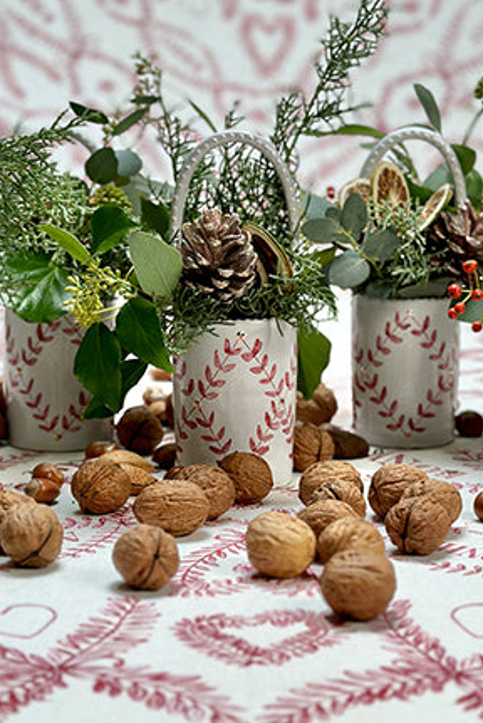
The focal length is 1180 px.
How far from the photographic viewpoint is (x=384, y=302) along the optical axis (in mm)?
1362

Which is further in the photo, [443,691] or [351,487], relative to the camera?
[351,487]

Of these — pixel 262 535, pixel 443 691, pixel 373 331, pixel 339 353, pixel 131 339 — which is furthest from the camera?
pixel 339 353

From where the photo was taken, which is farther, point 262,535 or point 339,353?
point 339,353

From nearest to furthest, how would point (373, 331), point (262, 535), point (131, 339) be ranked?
1. point (262, 535)
2. point (131, 339)
3. point (373, 331)

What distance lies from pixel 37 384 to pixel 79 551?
0.38 m

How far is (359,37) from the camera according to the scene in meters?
1.28

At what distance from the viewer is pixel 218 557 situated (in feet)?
3.32

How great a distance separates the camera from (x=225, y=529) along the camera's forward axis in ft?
3.58

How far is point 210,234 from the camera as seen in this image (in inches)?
45.2

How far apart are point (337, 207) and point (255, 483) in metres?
0.36

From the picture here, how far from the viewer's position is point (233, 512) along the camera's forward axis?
115cm

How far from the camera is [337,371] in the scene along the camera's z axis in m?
1.86

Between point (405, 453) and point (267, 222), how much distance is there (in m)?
0.33

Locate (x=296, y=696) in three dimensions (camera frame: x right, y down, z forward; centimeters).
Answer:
(3, 21, 76)

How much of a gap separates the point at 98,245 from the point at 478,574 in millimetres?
517

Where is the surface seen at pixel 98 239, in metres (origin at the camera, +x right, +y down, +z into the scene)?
(-0.15, -0.13, 1.22)

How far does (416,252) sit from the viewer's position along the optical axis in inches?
52.4

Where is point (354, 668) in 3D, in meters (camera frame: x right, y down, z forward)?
(0.08, 0.21, 0.80)

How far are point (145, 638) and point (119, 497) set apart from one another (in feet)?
0.98

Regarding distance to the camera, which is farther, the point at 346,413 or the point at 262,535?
the point at 346,413

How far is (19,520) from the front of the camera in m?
0.97

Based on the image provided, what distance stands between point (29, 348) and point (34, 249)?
5.4 inches
